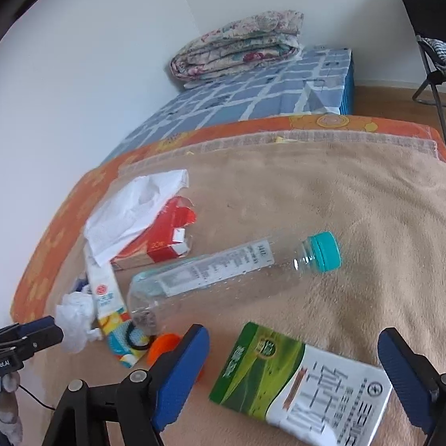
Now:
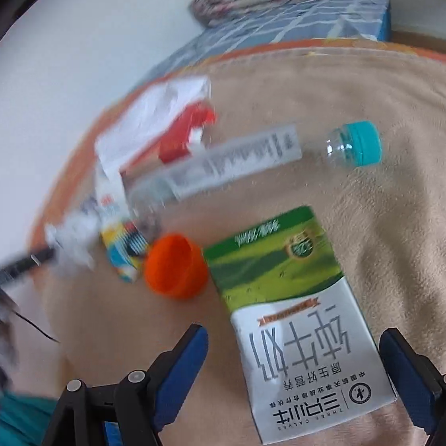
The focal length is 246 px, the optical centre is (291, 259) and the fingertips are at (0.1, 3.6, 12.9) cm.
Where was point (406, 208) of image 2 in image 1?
[363, 304]
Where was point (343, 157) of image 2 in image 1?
[308, 266]
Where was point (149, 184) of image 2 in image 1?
[142, 283]
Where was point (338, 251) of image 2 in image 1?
[309, 345]
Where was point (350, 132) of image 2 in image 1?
[312, 244]
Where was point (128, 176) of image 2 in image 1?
[119, 266]
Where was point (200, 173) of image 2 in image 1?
[187, 277]
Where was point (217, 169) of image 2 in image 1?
[202, 274]
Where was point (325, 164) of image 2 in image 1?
[294, 268]
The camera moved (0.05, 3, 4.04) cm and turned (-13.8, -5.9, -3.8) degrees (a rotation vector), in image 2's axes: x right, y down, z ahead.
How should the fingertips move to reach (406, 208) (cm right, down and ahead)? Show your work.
Same point in image 1: (363, 304)
Lens distortion: too large to triangulate
Estimated depth ≈ 15.7 cm
Right of the camera ≈ 8.1 cm
Down from the camera ≈ -3.6 cm
Offset = (right, down, depth) - fingertips = (8.1, -3.6, 15.7) - (0.1, 3.6, 12.9) = (8.0, -7.2, 2.8) cm
Between the fingers? no
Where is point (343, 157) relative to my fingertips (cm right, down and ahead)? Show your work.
Same point in image 1: (308, 266)
Lens distortion: too large to triangulate
Estimated depth ≈ 15.0 cm
Right of the camera ≈ 3.4 cm
Down from the camera ≈ -6.8 cm
Offset = (right, down, depth) - fingertips = (3.4, -6.8, 15.0) - (0.1, 3.6, 12.9) = (3.3, -10.4, 2.1) cm
Between the fingers? no
